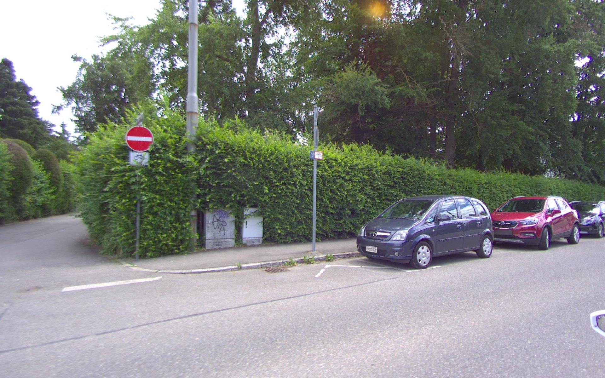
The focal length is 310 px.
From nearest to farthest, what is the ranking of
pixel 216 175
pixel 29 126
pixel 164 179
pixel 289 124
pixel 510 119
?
pixel 164 179 → pixel 216 175 → pixel 289 124 → pixel 510 119 → pixel 29 126

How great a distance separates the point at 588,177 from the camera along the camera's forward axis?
2526cm

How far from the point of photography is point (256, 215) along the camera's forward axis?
353 inches

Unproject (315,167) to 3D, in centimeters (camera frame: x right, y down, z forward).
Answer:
(34, -71, 955)

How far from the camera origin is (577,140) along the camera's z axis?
21057 mm

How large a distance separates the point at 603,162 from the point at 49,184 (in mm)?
37308

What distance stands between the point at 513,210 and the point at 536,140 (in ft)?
44.4

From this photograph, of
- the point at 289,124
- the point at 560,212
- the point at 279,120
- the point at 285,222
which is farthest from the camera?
the point at 289,124

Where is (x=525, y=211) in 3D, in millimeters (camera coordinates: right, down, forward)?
(7082, 621, 9972)

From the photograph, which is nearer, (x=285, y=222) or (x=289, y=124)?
(x=285, y=222)

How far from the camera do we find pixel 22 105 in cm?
3163

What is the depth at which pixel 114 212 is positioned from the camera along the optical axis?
734 centimetres

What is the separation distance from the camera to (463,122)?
20.4 meters

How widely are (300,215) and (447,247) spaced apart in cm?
417

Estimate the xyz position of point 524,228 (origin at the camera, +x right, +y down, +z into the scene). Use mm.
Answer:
(6777, 1104, 9553)

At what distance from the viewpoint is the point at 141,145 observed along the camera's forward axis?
7.44 m

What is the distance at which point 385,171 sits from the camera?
11.4 meters

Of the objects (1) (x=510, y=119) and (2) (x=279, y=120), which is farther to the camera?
(1) (x=510, y=119)

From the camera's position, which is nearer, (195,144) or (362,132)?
(195,144)

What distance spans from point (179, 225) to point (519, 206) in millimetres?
11900

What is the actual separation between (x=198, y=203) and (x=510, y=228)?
940cm

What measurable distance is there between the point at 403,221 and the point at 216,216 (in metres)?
4.82

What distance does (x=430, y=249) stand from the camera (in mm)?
7074
